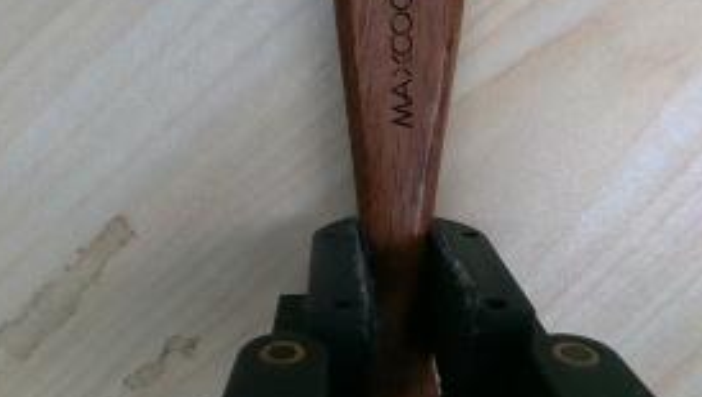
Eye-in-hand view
(1) Where in the image can you see a pale table? It may not be in the frame, in which case answer 'unknown'.
Solution: (700,116)
(2) Depth of the wooden spoon from the viewer? Use a full sentence. It may not be in the frame, in which case answer 'unknown'.
Solution: From the viewpoint of this photo, the wooden spoon is 8.6 centimeters away.
(3) Compute the depth of the spot at pixel (611,201) in camera coordinates. Use a full sentence.
Solution: The scene depth at the spot at pixel (611,201) is 11.1 centimeters.
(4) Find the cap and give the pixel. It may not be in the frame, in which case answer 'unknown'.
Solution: unknown
